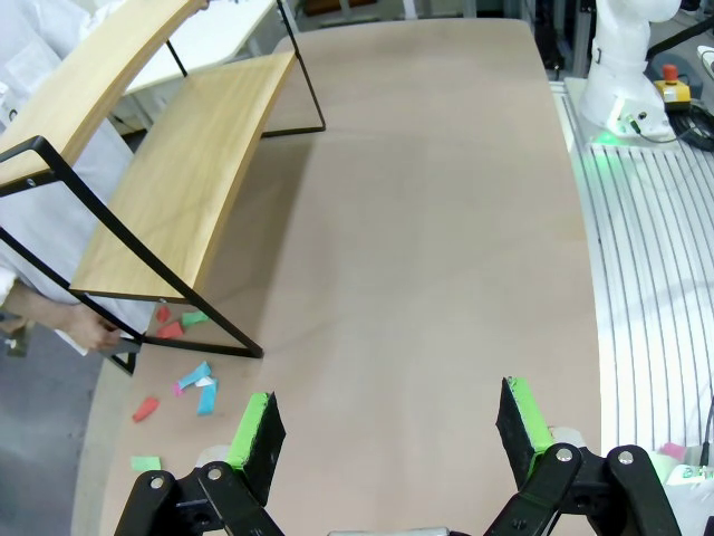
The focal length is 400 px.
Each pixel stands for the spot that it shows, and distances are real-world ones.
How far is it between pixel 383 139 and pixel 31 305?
670mm

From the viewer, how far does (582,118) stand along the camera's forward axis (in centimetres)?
74.9

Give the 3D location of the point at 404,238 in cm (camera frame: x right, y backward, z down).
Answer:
(5.6, -52.2, -4.7)

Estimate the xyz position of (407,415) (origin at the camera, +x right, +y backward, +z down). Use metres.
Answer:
(0.049, -0.410, 0.149)

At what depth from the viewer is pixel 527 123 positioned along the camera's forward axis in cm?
58.4

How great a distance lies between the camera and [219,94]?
51.2 centimetres

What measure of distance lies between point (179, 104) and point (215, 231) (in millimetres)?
288

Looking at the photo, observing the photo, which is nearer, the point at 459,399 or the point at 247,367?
the point at 459,399

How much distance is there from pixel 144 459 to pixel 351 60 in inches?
31.86

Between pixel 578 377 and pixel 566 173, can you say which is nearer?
pixel 578 377

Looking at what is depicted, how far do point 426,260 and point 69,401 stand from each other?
6.220 ft

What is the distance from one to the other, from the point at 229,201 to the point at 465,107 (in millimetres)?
437

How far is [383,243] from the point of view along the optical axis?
52.5 centimetres

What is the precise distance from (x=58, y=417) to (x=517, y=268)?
6.776 feet

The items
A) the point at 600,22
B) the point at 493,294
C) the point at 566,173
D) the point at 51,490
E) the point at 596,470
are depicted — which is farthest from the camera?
the point at 51,490

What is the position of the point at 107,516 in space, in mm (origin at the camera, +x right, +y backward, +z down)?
(-345, -402, 328)

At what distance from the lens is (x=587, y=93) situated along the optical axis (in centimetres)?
71.5

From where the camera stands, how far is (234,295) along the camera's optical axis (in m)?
0.533

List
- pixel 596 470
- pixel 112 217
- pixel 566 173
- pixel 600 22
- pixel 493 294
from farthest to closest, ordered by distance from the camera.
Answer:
pixel 600 22 → pixel 566 173 → pixel 493 294 → pixel 112 217 → pixel 596 470

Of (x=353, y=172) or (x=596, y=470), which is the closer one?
(x=596, y=470)

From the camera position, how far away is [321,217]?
22.35 inches

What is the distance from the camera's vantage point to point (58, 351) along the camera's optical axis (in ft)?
5.489

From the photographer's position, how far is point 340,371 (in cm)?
45.1
